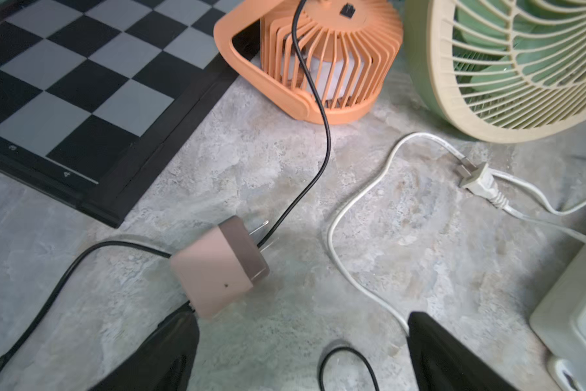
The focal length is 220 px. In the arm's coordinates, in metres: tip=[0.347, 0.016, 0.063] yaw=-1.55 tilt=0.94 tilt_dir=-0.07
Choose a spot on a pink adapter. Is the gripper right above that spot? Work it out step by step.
Pink adapter: pixel (220, 267)
Where the gripper would land: (292, 320)
Error right in the image: about -0.043 m
Error up in the image: about 0.025 m
Image right, in the arm's axes = (cos(yaw), sin(yaw)) = (cos(-1.55), sin(-1.55)) = (0.021, -1.000)
Image up, in the arm's axes = (-sin(yaw), cos(yaw)) = (1.000, 0.021)
Move = error right * image right + error up * image up = -0.043 * (0.021, -1.000) + 0.025 * (1.000, 0.021) = (0.024, 0.044) m
Goal = tip + move = (0.347, 0.016) + (0.024, 0.044) = (0.371, 0.060) m
Distance to move = sqrt(0.024^2 + 0.044^2) = 0.050 m
Lined up (within 0.02 m)? 0.050 >= 0.02, so no
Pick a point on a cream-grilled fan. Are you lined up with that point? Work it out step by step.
Cream-grilled fan: pixel (518, 67)
Where the gripper would land: (292, 320)
Error right in the image: about 0.163 m
Error up in the image: about 0.158 m
Image right, in the arm's axes = (cos(yaw), sin(yaw)) = (cos(-1.55), sin(-1.55)) = (0.021, -1.000)
Image up, in the arm's axes = (-sin(yaw), cos(yaw)) = (1.000, 0.021)
Move = error right * image right + error up * image up = 0.163 * (0.021, -1.000) + 0.158 * (1.000, 0.021) = (0.161, -0.160) m
Goal = tip + move = (0.347, 0.016) + (0.161, -0.160) = (0.508, -0.144) m
Distance to move = sqrt(0.161^2 + (-0.160)^2) = 0.227 m
Lined up (within 0.02 m)? 0.227 >= 0.02, so no
